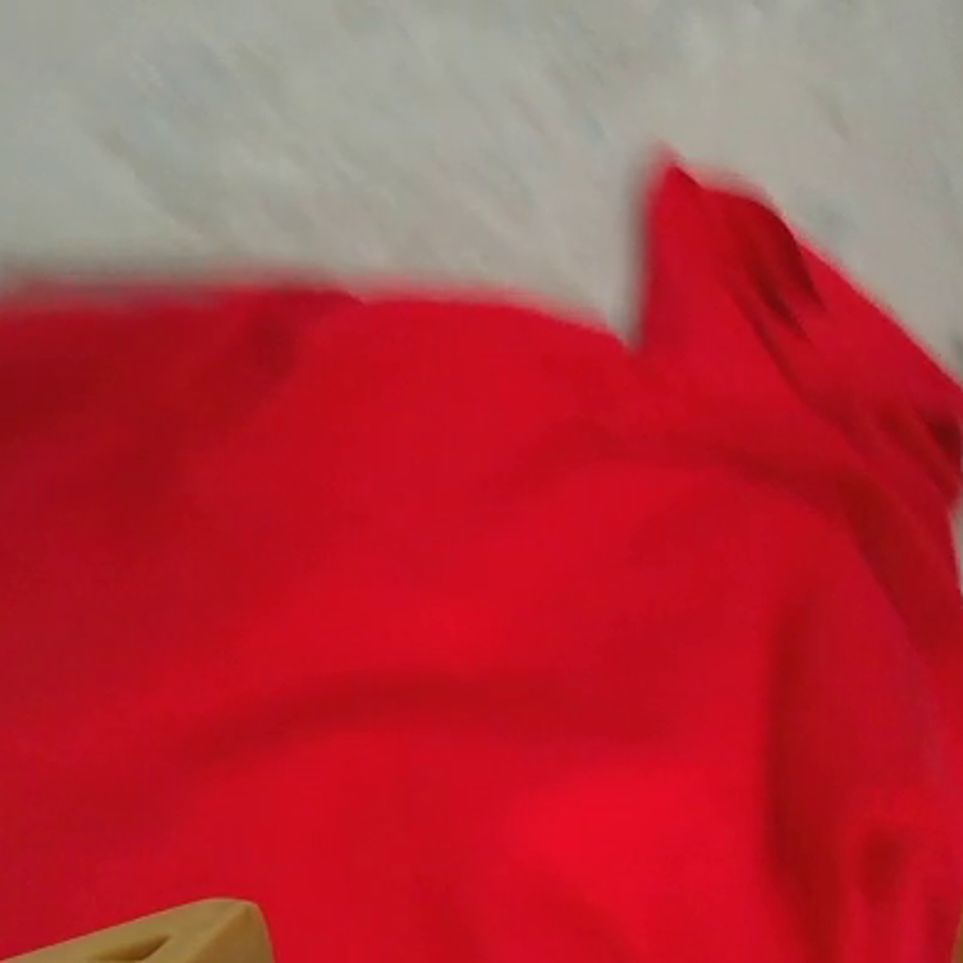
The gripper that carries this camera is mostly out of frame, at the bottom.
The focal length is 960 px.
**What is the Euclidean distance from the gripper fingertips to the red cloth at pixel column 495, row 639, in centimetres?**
18.8cm.

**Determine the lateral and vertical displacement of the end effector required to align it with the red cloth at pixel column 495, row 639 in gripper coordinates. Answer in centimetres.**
Left by 3.2cm, down by 6.5cm.

